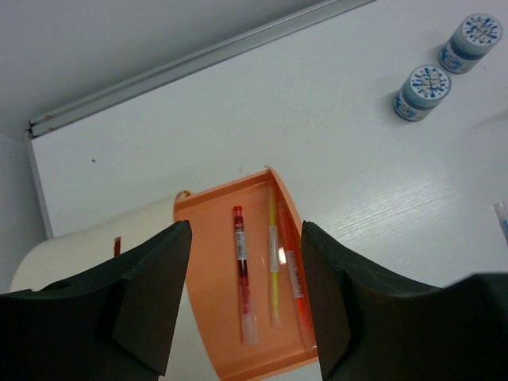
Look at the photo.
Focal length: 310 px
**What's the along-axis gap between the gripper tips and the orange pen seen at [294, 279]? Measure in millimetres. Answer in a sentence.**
The along-axis distance from the fingertips to the orange pen seen at [294, 279] works out to 54 millimetres.

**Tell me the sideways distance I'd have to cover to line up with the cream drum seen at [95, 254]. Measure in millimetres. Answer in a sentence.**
Lining my fingers up with the cream drum seen at [95, 254] takes a sideways move of 139 millimetres to the left.

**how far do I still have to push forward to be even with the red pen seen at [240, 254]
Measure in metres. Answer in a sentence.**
For the fingertips to be even with the red pen seen at [240, 254], the arm must advance 0.076 metres.

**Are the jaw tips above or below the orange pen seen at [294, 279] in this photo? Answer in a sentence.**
In the photo, the jaw tips are above the orange pen seen at [294, 279].

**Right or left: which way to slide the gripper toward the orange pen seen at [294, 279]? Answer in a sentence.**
Horizontally, the orange pen seen at [294, 279] is offset from the gripper to the right.

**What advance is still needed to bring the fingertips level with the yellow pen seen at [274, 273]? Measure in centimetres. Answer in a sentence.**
The along-axis distance from the fingertips to the yellow pen seen at [274, 273] works out to 5.8 centimetres.

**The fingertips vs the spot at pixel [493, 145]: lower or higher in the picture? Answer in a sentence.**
In the picture, the fingertips appear lower than the spot at pixel [493, 145].

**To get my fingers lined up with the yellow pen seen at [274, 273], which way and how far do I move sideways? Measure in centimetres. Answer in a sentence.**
With respect to the gripper tips, the lateral displacement of the yellow pen seen at [274, 273] is 2.5 centimetres to the right.

